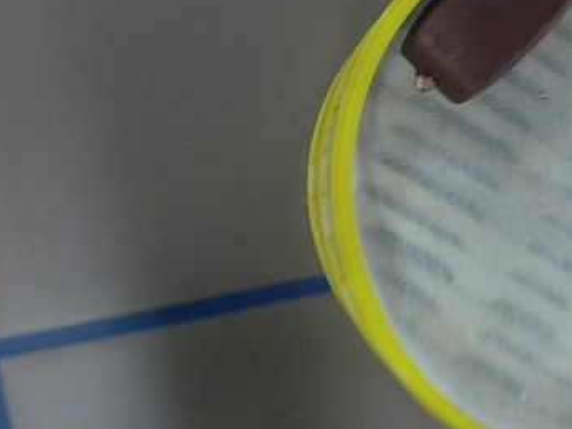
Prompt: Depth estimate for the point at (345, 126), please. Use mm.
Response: 264 mm

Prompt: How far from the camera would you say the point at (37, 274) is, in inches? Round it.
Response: 15 in

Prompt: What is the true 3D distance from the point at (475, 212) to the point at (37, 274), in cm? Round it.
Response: 21 cm

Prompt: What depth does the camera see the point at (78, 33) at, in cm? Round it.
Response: 38 cm

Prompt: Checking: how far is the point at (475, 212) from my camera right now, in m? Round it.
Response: 0.31 m

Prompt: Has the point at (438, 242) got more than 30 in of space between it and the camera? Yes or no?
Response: no

